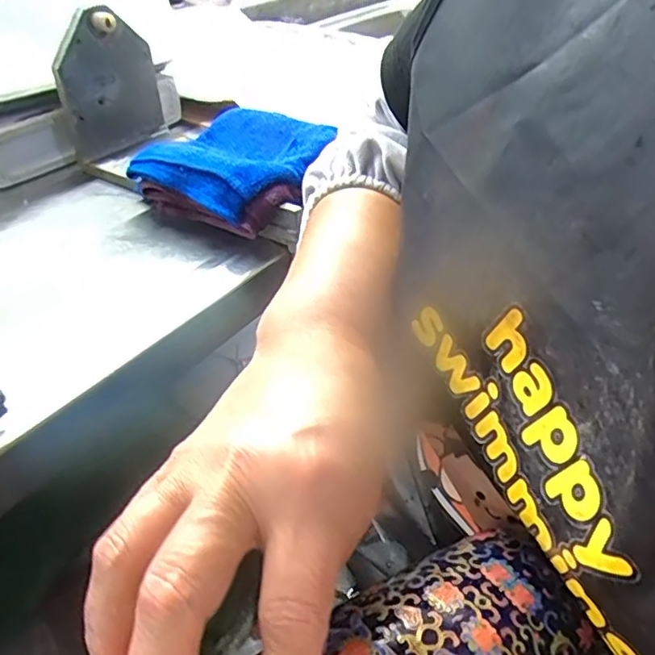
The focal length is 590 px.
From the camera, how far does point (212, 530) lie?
17.3 centimetres

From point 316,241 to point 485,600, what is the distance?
183 mm

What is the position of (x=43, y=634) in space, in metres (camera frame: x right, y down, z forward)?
(-0.212, 0.228, 0.441)

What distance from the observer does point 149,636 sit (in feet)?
0.526

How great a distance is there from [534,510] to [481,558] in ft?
0.161

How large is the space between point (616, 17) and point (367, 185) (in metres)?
0.158

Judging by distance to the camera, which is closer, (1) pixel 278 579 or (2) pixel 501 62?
(1) pixel 278 579

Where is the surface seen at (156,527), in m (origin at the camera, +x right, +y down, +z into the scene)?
(-0.053, 0.063, 0.185)

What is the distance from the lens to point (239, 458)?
18.7 centimetres

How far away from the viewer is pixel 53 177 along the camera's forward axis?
0.556 metres

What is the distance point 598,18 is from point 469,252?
87mm

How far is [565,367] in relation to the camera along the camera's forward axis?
19.8 centimetres

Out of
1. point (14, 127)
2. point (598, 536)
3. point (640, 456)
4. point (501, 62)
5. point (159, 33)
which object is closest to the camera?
point (640, 456)

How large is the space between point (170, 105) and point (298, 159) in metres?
0.232

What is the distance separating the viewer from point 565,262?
197mm

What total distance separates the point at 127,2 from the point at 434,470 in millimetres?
454

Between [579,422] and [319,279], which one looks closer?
[579,422]

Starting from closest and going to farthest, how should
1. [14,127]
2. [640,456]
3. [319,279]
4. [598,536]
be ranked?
[640,456] < [598,536] < [319,279] < [14,127]

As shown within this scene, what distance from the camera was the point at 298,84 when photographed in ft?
3.110

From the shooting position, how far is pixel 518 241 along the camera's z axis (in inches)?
8.38

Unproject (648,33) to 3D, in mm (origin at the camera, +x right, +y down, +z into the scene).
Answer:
(92, -84, 170)

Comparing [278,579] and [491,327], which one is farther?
[491,327]

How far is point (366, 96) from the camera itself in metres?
1.098
